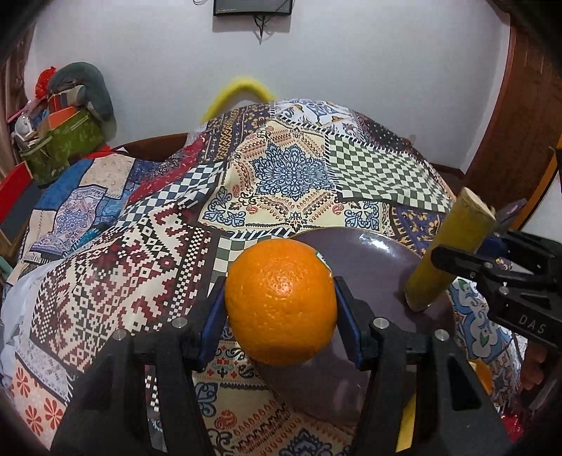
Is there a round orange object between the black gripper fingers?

Yes, there is.

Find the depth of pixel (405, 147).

The camera is separated from pixel (405, 147) by 434 millimeters.

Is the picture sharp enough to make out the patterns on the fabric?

Yes, the fabric's patterns are clear and easy to make out.

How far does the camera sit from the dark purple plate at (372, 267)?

The distance between the camera and the dark purple plate at (372, 267) comes out to 199 millimeters.

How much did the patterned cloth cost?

Can't tell from the photo.

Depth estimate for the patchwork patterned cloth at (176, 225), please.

The patchwork patterned cloth at (176, 225) lies at roughly 215 millimeters from the camera.

